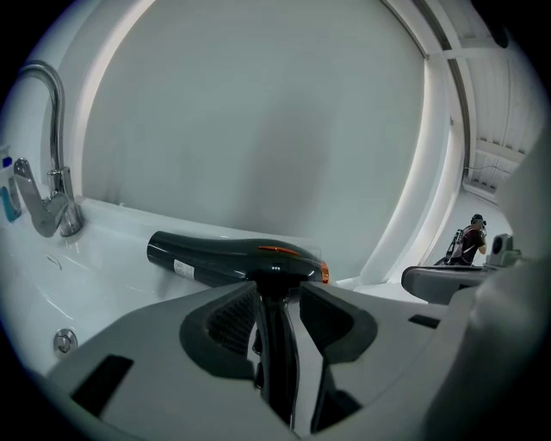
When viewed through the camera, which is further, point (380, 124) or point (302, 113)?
point (380, 124)

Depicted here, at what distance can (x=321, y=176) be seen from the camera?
0.406 metres

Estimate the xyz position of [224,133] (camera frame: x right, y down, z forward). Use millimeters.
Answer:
(-130, -212, 274)

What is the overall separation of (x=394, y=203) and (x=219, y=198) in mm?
941

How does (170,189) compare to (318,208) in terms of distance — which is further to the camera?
(318,208)

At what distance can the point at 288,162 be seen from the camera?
1.164 ft

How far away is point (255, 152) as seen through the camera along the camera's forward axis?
31.7 cm

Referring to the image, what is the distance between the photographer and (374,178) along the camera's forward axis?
1.602 ft

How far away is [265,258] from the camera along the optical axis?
123 mm

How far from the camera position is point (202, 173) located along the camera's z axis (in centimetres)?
29.9

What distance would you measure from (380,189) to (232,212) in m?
0.670

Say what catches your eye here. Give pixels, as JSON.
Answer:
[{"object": "hair dryer", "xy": [228, 258]}]

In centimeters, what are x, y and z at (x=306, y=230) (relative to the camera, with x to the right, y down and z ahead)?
(11.5, 4.1, 49.1)

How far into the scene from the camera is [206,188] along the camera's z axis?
31.8cm

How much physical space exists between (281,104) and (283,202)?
0.928ft

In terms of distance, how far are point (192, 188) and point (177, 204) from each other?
0.065 m

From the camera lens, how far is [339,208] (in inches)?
19.44

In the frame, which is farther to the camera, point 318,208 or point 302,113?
point 318,208
